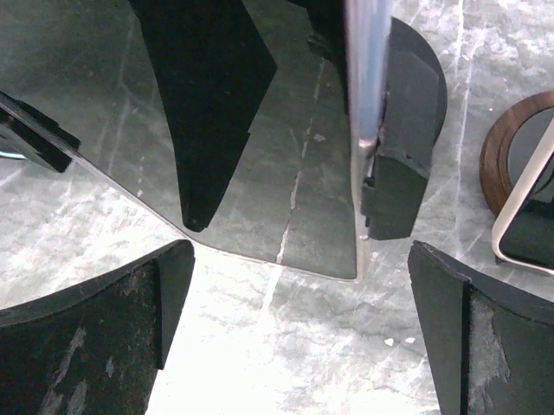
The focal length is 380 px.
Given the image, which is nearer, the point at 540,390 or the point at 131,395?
the point at 540,390

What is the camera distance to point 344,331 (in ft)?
0.652

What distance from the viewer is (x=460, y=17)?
0.219 meters

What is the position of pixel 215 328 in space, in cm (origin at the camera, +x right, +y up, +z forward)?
(-3.4, -6.8, 21.3)

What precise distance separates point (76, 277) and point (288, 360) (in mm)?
136

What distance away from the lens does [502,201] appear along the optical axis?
0.188m

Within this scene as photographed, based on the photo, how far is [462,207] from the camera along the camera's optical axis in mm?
198

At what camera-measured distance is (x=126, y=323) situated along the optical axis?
0.341 ft

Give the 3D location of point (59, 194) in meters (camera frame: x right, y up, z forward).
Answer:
(-0.136, 0.008, 0.250)

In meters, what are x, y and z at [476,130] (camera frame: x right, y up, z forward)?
(0.115, 0.044, 0.205)

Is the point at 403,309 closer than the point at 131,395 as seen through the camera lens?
No

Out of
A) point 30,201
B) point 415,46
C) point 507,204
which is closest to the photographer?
point 507,204

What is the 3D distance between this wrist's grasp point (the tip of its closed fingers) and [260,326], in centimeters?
7.8

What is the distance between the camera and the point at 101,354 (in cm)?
9.2

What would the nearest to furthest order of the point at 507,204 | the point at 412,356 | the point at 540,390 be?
the point at 540,390 < the point at 507,204 < the point at 412,356

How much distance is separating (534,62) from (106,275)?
0.801 ft

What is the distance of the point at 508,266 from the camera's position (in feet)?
0.616

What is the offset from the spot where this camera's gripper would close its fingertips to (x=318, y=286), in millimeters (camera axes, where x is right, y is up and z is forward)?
(14, -26, 57)

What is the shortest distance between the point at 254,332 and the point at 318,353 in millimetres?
37

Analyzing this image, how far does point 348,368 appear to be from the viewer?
19.5cm

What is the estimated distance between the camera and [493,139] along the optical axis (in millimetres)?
196

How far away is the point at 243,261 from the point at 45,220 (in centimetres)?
13.1

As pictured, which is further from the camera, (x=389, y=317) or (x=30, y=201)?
(x=30, y=201)

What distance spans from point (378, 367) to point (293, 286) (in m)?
0.062

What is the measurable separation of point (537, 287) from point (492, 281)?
12.2 cm

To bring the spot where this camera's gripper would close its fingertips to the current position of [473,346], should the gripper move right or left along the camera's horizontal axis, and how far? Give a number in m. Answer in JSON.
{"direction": "right", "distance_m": 0.038}

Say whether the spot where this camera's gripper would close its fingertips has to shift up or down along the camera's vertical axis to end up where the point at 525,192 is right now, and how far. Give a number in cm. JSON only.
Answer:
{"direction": "up", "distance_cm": 2.4}
